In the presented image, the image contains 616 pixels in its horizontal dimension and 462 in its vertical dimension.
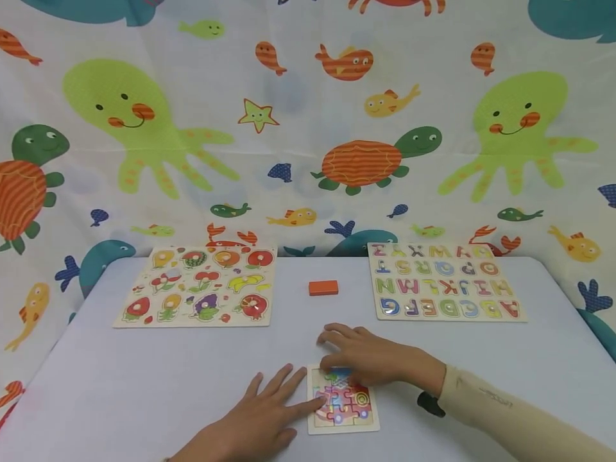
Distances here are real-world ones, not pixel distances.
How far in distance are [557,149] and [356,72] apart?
385 mm

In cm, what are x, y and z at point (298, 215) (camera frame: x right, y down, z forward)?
(-2.0, -3.8, 64.8)

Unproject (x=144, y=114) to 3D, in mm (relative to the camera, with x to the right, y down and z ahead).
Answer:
(-254, -202, 477)

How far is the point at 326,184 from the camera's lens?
58.8 centimetres

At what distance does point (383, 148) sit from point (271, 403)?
0.486 meters

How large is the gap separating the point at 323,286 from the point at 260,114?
38.0 cm

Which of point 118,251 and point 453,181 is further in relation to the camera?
point 118,251

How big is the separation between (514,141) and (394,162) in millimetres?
205

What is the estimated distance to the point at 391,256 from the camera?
69.6cm

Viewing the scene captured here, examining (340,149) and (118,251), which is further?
(118,251)

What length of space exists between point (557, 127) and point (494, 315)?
0.389m

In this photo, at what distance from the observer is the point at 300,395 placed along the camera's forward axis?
0.484m

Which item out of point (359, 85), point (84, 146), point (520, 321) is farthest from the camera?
point (520, 321)

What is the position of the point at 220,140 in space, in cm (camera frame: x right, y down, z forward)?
(-14.8, -17.2, 51.7)

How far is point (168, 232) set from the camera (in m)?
0.698

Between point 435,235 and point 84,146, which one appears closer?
point 84,146

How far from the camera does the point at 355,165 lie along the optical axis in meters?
0.560

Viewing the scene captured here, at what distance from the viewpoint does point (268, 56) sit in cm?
41.3

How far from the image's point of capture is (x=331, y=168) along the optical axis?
560 millimetres

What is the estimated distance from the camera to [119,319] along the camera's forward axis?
59.5 cm

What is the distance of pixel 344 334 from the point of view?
0.499 meters

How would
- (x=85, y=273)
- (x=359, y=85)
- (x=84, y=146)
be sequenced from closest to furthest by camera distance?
(x=359, y=85) → (x=84, y=146) → (x=85, y=273)

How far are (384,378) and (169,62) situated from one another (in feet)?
1.873
